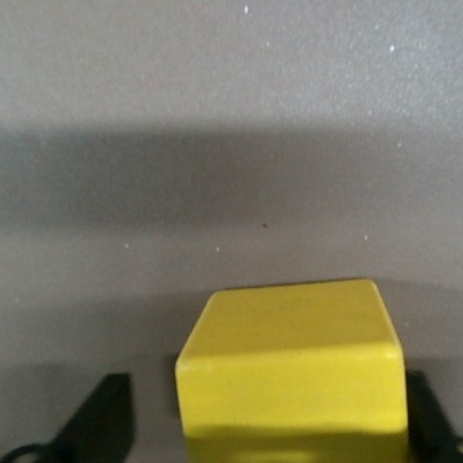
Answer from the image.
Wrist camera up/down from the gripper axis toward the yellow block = up
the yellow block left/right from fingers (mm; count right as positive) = +8
